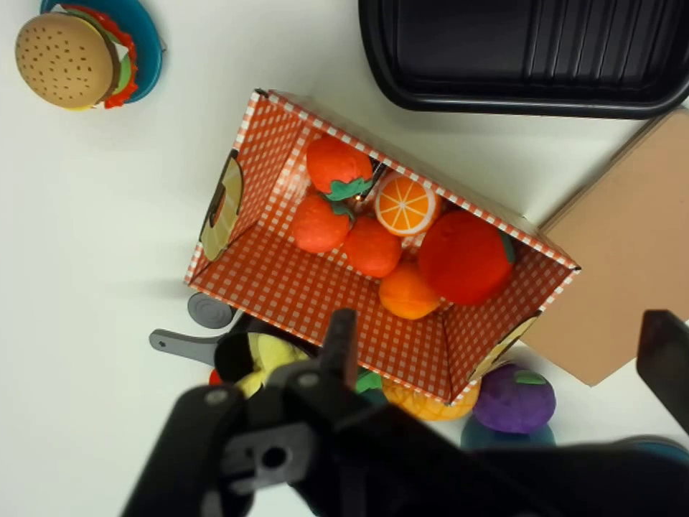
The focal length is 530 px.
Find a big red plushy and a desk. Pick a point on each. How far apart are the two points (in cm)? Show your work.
Big red plushy: at (464, 258), depth ≈ 42.3 cm
Desk: at (47, 244), depth ≈ 54.5 cm
Offset across the image ≈ 41.5 cm
Depth offset = 54.5 − 42.3 = 12.2 cm
Distance = √(offset across the image² + depth offset²) = √(41.5² + 12.2²) = 43.3 cm
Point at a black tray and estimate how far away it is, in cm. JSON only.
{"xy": [475, 47], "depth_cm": 41.0}
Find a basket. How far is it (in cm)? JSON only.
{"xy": [295, 279], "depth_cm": 48.4}
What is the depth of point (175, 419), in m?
0.102
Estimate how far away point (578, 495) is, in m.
0.085
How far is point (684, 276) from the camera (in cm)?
48.6
